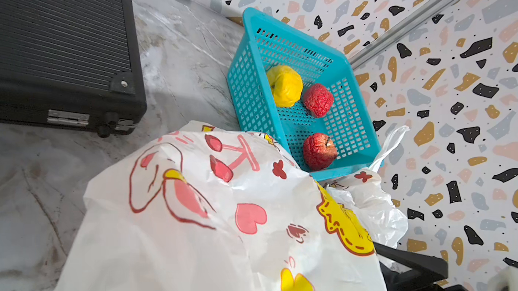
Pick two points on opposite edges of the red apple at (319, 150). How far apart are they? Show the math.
Actual size ≈ 6.8 cm
Edge pixels: (304, 159), (333, 143)
Size in the image = √((333 − 304)² + (159 − 143)²) = 33 px
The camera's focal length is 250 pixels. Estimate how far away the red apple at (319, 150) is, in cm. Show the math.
Distance from the camera = focal length × actual size ÷ size in the image = 250 × 6.8 ÷ 33 = 51.5 cm
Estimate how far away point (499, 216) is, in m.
0.578
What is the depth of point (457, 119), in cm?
62.3
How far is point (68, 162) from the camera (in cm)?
25.6
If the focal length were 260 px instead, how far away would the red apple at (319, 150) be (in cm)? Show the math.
Distance from the camera = focal length × actual size ÷ size in the image = 260 × 6.8 ÷ 33 = 53.6 cm
